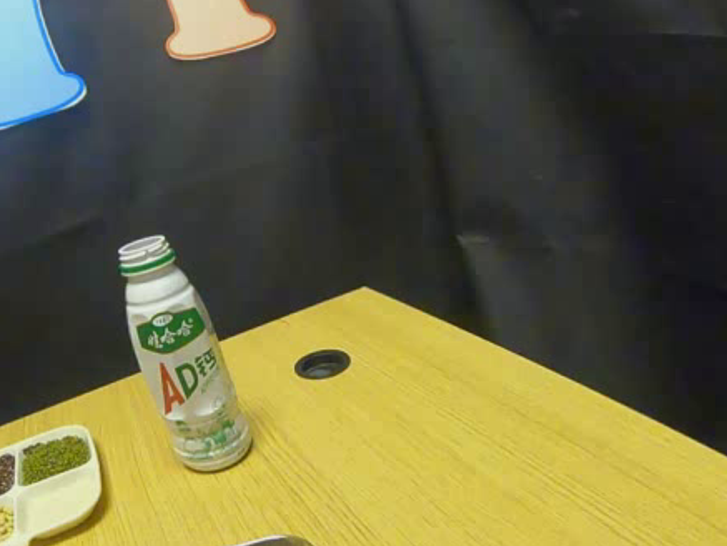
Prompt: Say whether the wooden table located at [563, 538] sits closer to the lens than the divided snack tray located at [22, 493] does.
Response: Yes.

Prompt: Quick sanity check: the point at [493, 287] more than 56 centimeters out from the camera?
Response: Yes.

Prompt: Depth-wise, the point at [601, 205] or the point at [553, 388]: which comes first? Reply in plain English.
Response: The point at [553, 388] is in front.

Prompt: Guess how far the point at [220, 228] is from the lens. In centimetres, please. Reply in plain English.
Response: The depth is 74.9 centimeters.

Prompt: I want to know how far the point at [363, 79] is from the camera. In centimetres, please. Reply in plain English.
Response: Roughly 84.0 centimeters from the viewpoint.

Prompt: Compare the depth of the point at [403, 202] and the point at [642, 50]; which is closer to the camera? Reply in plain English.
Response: The closer one is the point at [642, 50].

